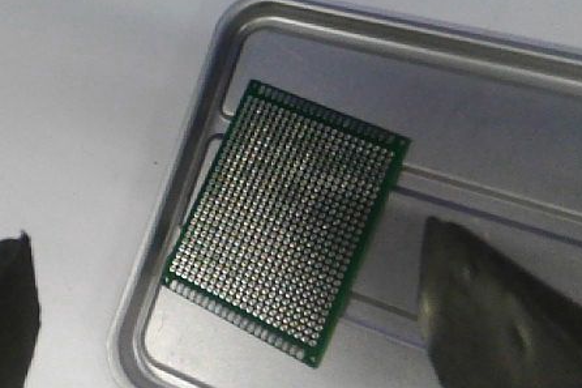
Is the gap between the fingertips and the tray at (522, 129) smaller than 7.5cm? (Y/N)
N.
